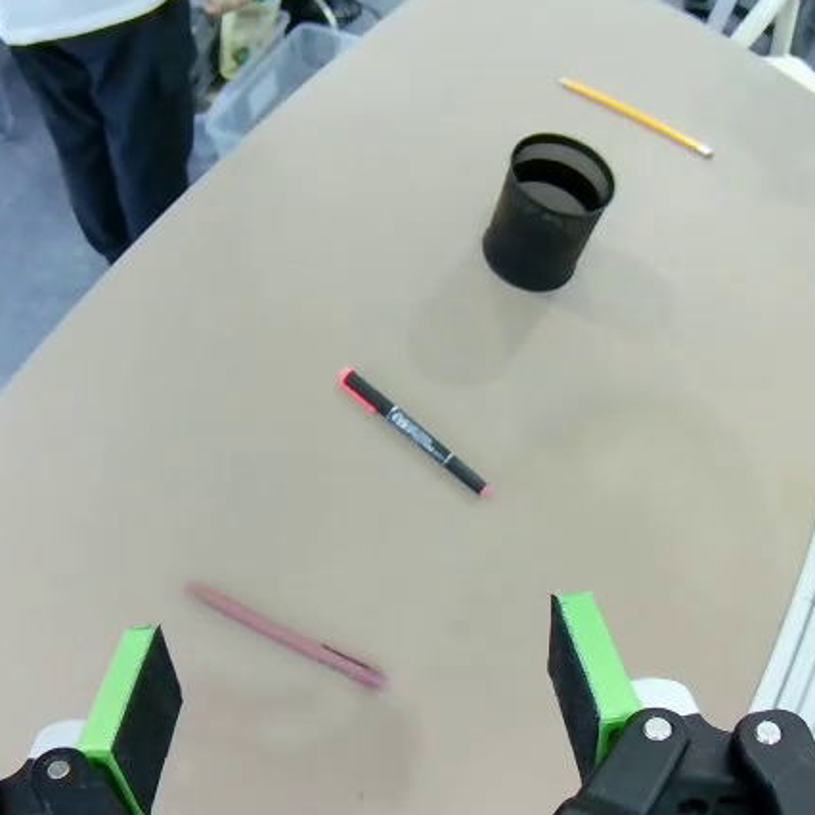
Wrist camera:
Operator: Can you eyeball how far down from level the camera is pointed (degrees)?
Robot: around 65 deg
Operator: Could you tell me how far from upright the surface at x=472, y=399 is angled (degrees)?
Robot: around 90 deg
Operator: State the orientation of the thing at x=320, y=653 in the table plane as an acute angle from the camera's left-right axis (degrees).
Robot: around 24 deg
